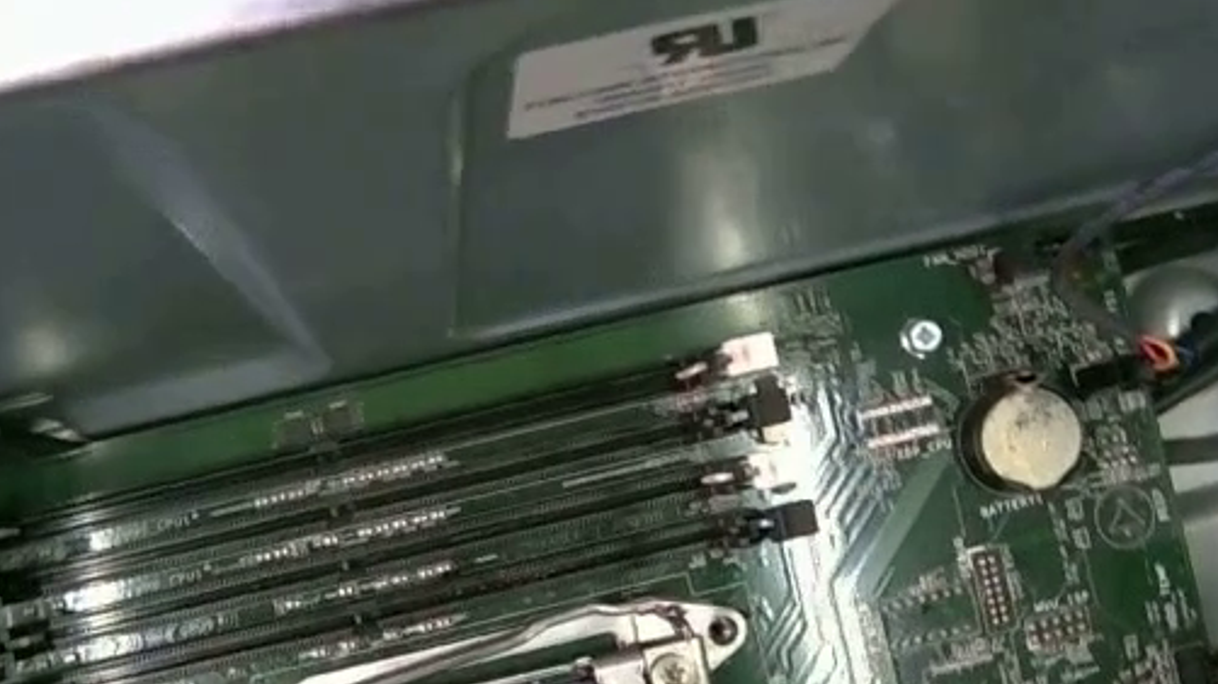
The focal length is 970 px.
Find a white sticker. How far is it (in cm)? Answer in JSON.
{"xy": [731, 49], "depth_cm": 7.4}
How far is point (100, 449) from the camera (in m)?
0.18
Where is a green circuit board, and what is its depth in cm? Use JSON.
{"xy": [962, 627], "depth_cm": 18.8}
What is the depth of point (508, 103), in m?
0.07
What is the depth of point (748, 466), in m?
0.17
